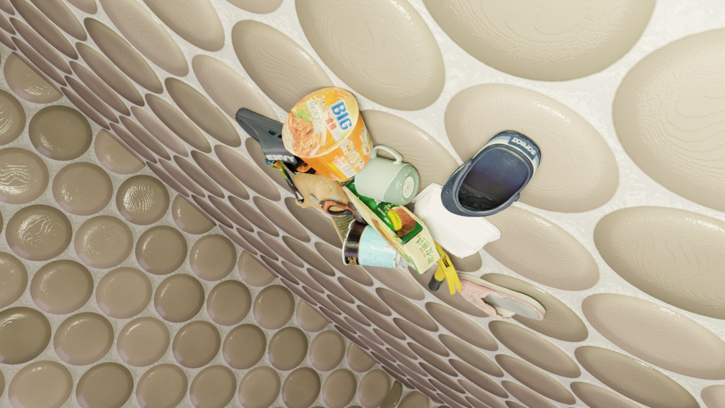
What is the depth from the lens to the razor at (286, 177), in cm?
127.6
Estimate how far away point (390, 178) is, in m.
0.974
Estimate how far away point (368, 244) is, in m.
1.139
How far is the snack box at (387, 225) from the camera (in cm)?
108.8
